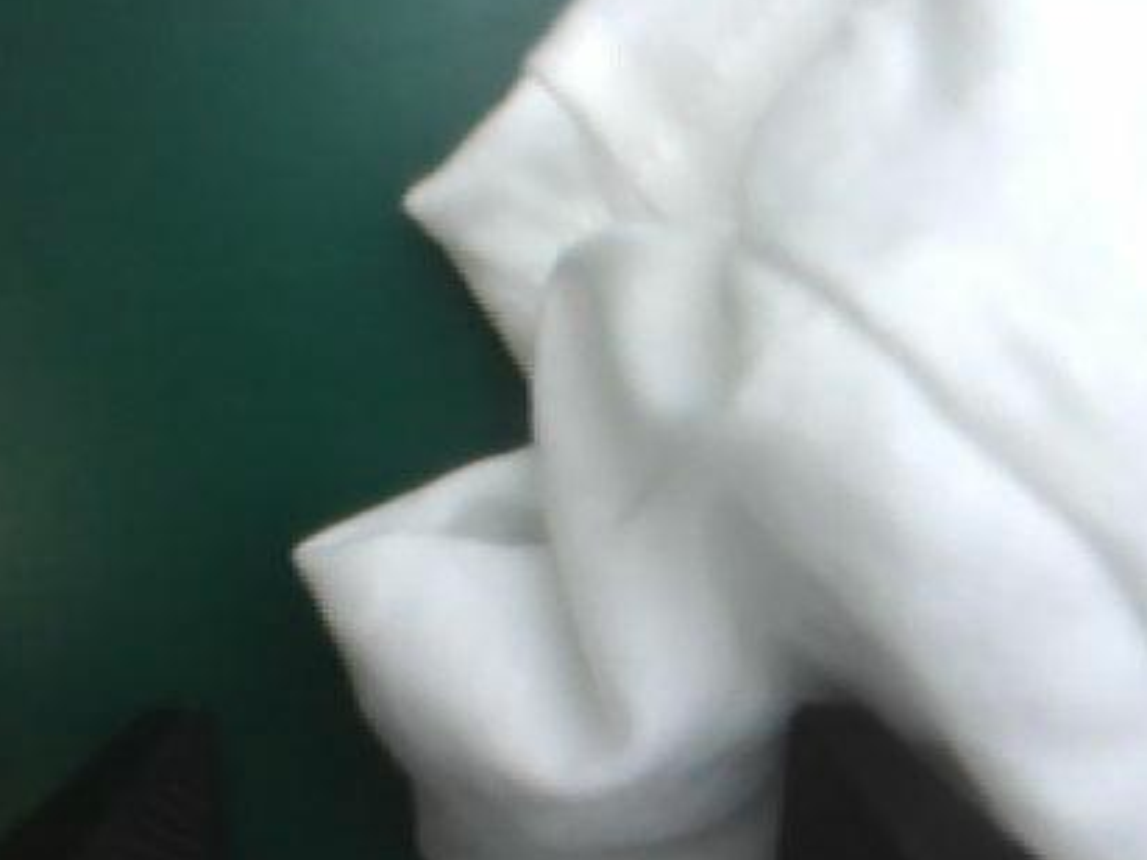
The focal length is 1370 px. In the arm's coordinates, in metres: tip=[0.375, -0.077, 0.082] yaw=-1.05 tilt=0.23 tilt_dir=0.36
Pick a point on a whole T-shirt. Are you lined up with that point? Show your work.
Whole T-shirt: at (922, 232)
Where the gripper would land: (519, 804)
Error right in the image: about 0.035 m
Error up in the image: about 0.048 m
Image right, in the arm's axes = (cos(yaw), sin(yaw)) = (cos(-1.05), sin(-1.05)) = (0.498, -0.867)
Image up, in the arm's axes = (-sin(yaw), cos(yaw)) = (0.867, 0.498)
Move = error right * image right + error up * image up = 0.035 * (0.498, -0.867) + 0.048 * (0.867, 0.498) = (0.059, -0.006) m
New position = tip + move = (0.375, -0.077) + (0.059, -0.006) = (0.434, -0.083) m
Distance to move = sqrt(0.059^2 + (-0.006)^2) = 0.059 m
Lined up (within 0.02 m)? 0.059 >= 0.02, so no
